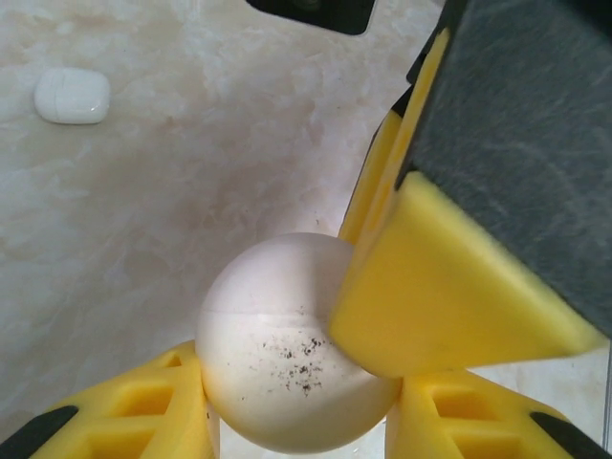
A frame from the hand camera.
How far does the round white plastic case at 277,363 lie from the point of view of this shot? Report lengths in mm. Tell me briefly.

The round white plastic case at 277,363 sits 76 millimetres from the camera.

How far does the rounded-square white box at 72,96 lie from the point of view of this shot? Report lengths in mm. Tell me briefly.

The rounded-square white box at 72,96 sits 251 millimetres from the camera.

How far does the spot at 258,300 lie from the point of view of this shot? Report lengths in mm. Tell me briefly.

The spot at 258,300 sits 78 millimetres from the camera.

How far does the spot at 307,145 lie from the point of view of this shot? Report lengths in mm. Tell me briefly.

The spot at 307,145 sits 300 millimetres from the camera.

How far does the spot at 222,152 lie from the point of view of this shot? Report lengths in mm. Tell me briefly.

The spot at 222,152 sits 279 millimetres from the camera.

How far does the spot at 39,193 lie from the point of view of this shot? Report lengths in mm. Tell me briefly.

The spot at 39,193 sits 232 millimetres from the camera.

